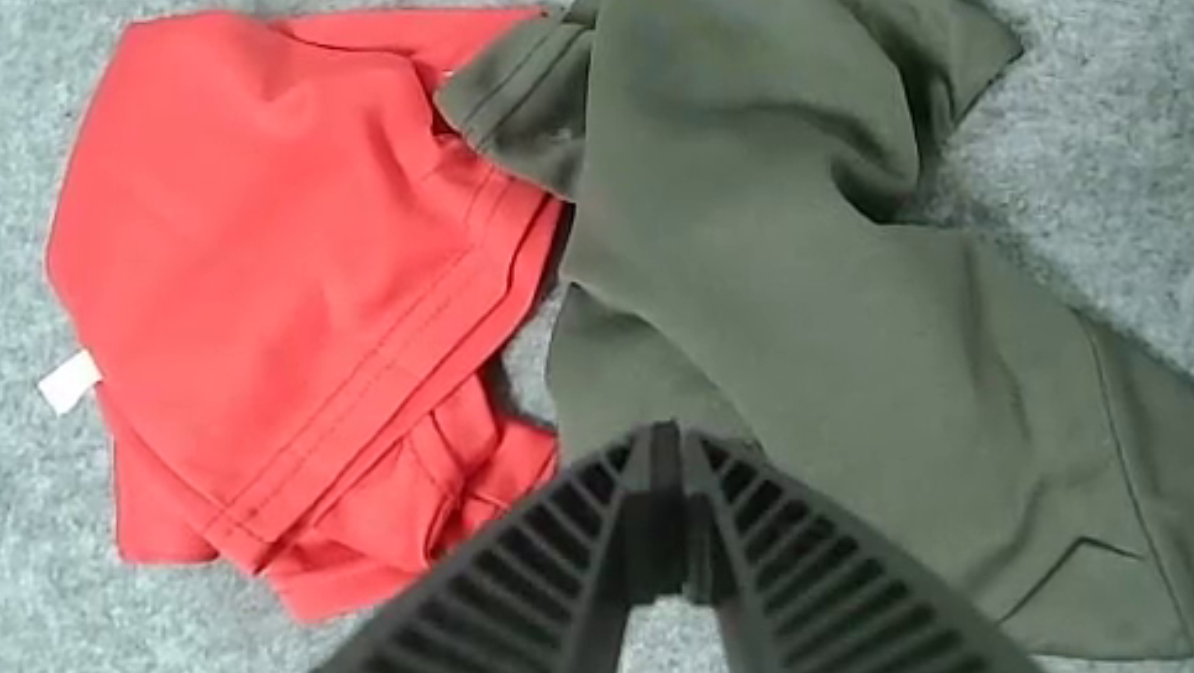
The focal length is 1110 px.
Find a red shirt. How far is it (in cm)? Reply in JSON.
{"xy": [280, 288], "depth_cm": 31.9}
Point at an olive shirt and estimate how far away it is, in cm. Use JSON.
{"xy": [824, 236], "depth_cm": 25.5}
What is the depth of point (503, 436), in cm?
32.1
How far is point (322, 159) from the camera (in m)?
0.326
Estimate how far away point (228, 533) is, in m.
0.303
